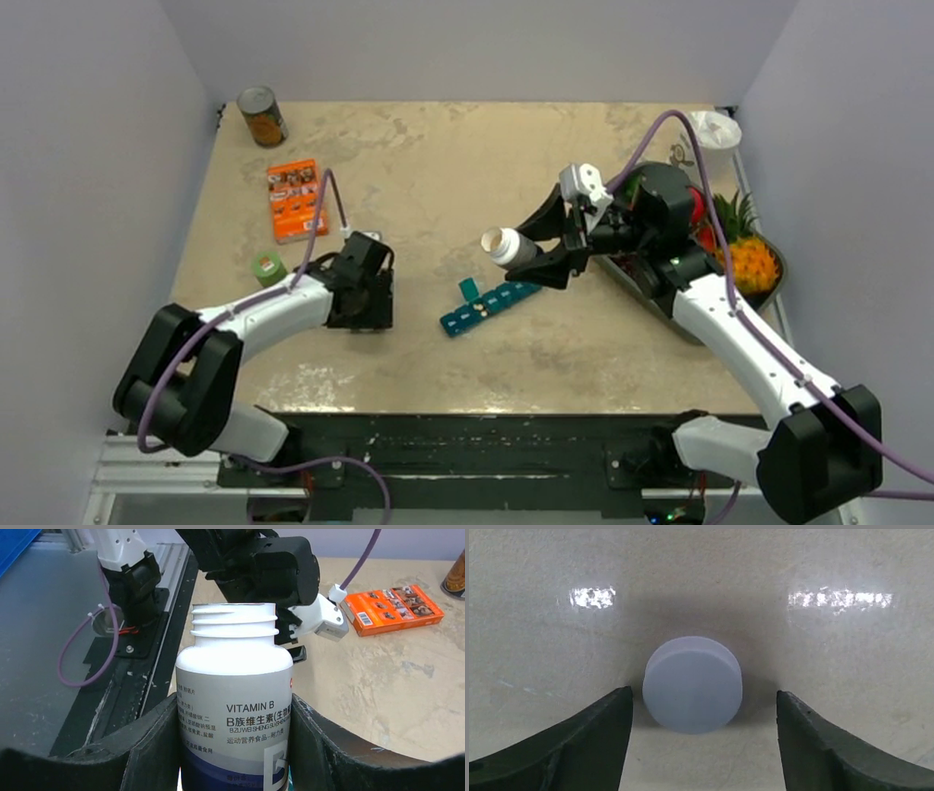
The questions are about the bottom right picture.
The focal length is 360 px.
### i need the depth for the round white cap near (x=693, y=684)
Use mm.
Around 139 mm.

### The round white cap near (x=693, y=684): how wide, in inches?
About 1.5 in, judging by the image.

